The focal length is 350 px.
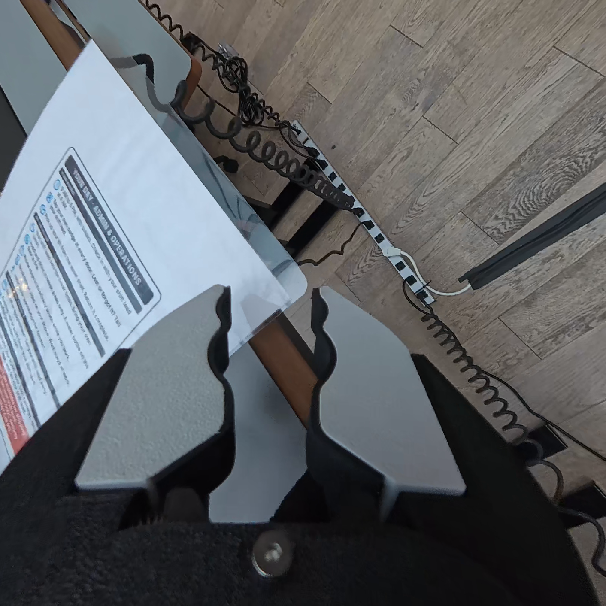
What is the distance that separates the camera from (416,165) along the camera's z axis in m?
1.26

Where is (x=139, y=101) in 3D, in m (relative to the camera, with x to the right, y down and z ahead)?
(-0.092, -0.113, 0.189)

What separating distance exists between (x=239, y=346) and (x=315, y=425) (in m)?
0.08

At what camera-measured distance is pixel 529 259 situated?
1111 mm

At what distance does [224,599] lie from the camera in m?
0.04

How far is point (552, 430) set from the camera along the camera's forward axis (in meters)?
1.08

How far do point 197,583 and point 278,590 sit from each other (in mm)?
11

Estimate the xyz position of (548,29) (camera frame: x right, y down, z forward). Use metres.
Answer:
(0.692, -0.779, 1.082)

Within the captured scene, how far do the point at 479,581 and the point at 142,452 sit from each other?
0.191 feet

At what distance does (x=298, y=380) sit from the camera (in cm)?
14.6

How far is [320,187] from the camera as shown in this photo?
965 mm

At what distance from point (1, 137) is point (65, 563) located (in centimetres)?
35.8

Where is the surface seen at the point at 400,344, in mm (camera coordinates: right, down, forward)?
(27, 12, 100)

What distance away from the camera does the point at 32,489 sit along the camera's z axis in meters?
0.06

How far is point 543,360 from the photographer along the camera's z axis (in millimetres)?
1099

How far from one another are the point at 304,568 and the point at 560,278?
1.27m

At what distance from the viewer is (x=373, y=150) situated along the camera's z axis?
52.47 inches

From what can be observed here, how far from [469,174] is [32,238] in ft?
4.10
